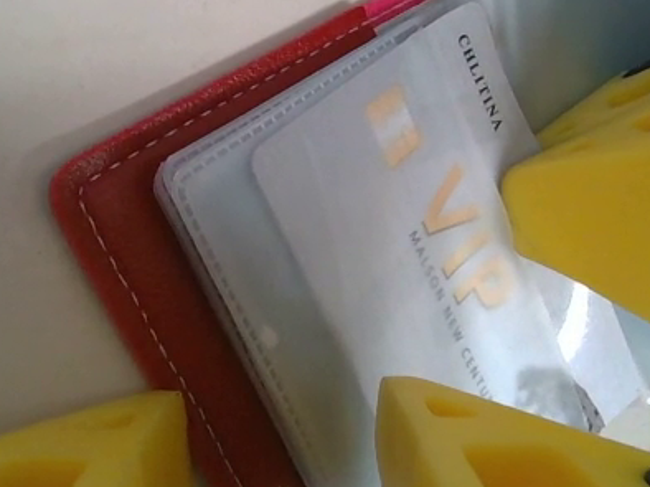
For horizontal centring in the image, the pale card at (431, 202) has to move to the left.
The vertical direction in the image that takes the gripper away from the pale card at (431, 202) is down.
